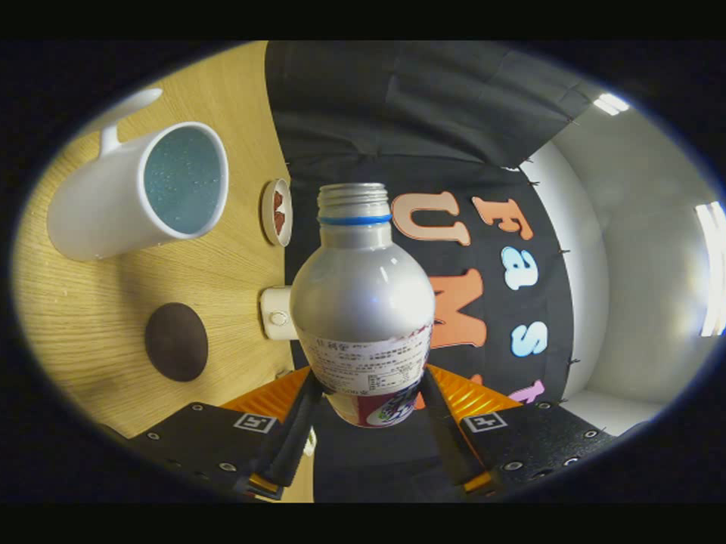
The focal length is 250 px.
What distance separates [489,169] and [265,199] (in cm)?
100.2

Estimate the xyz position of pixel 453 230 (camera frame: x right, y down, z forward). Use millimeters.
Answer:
(344, -187, 891)

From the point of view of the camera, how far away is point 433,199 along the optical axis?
2.995 ft

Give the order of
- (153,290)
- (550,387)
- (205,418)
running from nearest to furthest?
(205,418), (153,290), (550,387)

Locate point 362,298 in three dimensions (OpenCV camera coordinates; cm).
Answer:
(0.0, 1.1, 8.8)

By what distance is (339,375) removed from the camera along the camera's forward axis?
102 millimetres

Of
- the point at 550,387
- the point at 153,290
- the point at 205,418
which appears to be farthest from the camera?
the point at 550,387

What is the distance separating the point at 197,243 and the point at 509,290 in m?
1.005

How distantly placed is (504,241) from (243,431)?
1068mm

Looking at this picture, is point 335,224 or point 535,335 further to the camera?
point 535,335

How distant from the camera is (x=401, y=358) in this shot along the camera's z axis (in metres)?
0.098

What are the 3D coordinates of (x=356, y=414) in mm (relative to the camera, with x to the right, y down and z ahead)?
(-4, 92, 118)

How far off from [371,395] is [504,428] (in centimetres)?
6.5

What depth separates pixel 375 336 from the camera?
0.089 metres

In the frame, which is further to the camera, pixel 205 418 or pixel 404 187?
pixel 404 187

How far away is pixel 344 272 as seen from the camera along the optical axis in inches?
3.60

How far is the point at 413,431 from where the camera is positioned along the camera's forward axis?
723 millimetres

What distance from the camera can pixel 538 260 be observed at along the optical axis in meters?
0.901

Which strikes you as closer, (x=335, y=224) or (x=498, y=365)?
(x=335, y=224)

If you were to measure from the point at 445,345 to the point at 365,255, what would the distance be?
0.835m

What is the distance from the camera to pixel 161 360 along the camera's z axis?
160mm

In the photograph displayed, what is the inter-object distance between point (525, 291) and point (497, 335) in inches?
9.81

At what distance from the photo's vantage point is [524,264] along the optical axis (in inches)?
34.96
